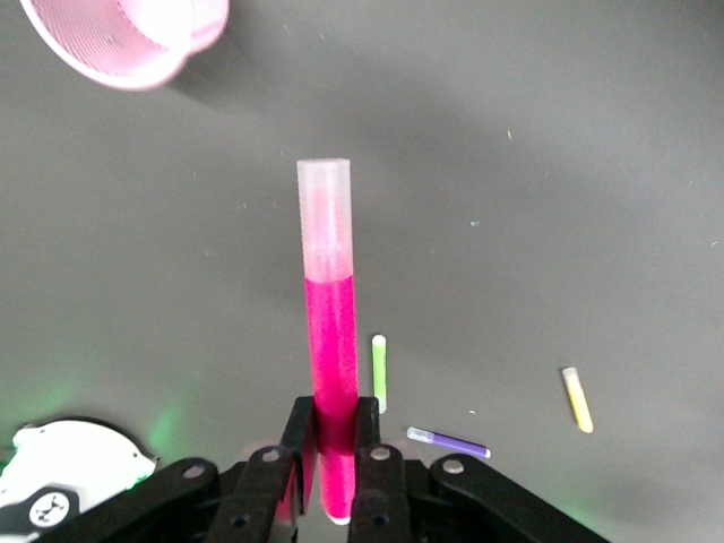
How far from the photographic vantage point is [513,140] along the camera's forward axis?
37.4 centimetres

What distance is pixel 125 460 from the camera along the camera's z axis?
0.614m

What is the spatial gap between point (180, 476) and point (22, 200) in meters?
0.428

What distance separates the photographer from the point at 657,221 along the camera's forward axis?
1.374 feet

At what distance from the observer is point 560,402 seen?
22.77 inches

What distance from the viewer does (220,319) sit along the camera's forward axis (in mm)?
494

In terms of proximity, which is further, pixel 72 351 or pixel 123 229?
pixel 72 351

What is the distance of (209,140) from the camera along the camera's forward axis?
0.376 m

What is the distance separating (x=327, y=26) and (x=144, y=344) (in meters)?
0.406

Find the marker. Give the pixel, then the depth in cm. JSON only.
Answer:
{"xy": [330, 328], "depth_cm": 13.3}

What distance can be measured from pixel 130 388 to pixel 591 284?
0.570 meters

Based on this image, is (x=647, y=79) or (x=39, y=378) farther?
(x=39, y=378)

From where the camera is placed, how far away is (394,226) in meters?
0.425

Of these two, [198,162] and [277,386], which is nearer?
[198,162]

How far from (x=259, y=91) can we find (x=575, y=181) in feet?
0.939

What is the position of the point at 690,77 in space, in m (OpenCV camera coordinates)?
(0.257, -0.157, 0.344)

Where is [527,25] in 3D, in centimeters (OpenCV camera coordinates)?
(12.1, -18.7, 32.3)

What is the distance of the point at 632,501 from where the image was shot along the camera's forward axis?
28.81 inches

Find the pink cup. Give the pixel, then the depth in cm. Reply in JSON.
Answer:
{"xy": [119, 40], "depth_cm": 29.7}
